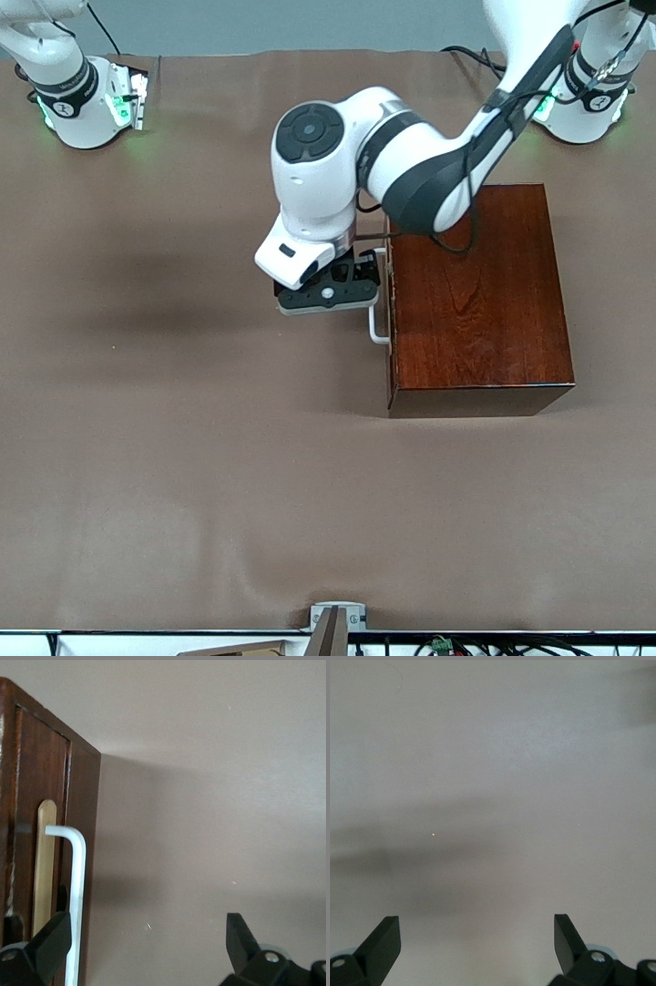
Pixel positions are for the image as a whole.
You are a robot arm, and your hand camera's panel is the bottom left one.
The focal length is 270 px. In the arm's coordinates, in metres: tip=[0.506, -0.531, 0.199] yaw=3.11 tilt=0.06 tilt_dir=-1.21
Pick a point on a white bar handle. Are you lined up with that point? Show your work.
White bar handle: pixel (75, 878)
Spot straight below the gripper: (161, 866)
Gap right in the image: about -0.064 m
Gap up in the image: about 0.020 m, ignoring height (the point only appears below the landing spot because of the viewpoint)
Image right, in the arm's axes = (cos(yaw), sin(yaw)) = (cos(3.11), sin(3.11)) = (-1.000, 0.032)
Image up, in the arm's axes = (-sin(yaw), cos(yaw)) = (-0.032, -1.000)
Move = gap right * image right + gap up * image up = -0.064 * (-1.000, 0.032) + 0.020 * (-0.032, -1.000) = (0.063, -0.022) m
New position = tip + move = (0.506, -0.531) + (0.063, -0.022) = (0.569, -0.553) m
Length of the move = sqrt(0.063^2 + (-0.022)^2) = 0.067 m
Lined up (within 0.02 m)? 0.067 >= 0.02, so no
